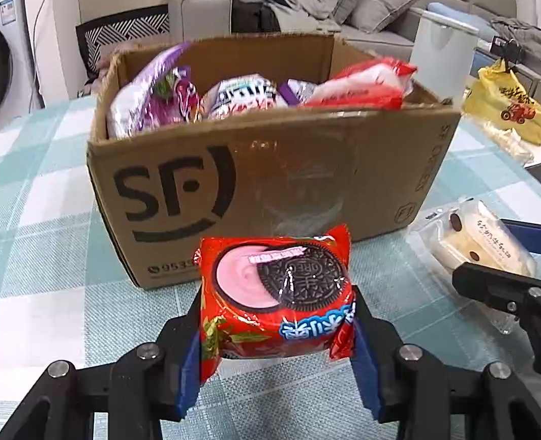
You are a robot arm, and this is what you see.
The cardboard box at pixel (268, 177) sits 17.0 cm from the camera.
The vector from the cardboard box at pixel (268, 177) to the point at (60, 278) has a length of 20.8 cm.
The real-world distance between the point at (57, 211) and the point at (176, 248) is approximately 20.2 cm.
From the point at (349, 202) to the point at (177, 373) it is 16.4 cm.
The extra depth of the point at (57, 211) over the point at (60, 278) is 5.8 cm.
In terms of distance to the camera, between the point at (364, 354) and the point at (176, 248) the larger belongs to the point at (176, 248).
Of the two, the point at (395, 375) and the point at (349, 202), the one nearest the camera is the point at (395, 375).
